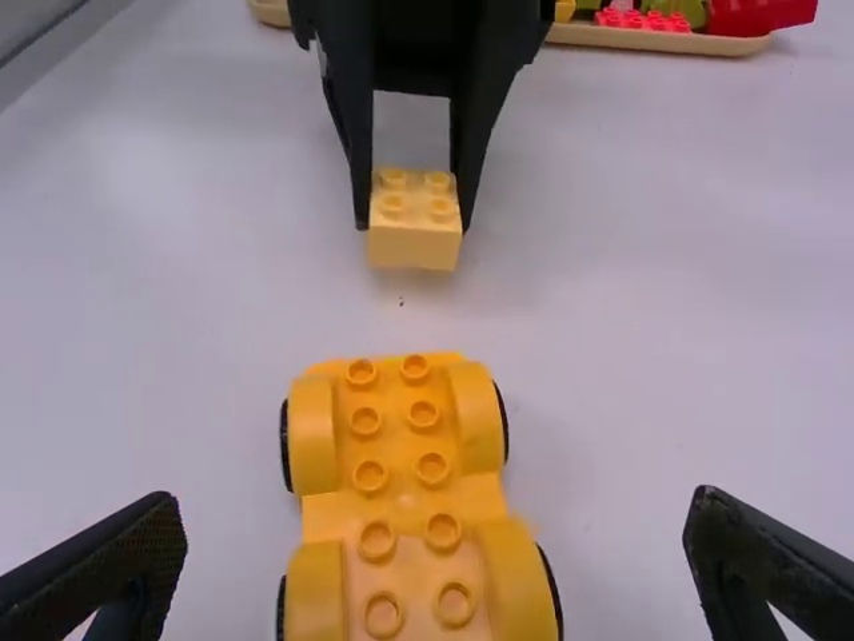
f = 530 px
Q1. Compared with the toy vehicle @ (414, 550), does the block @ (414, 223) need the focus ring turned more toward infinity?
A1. Yes

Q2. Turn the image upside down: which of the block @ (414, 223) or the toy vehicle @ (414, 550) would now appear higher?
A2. The toy vehicle

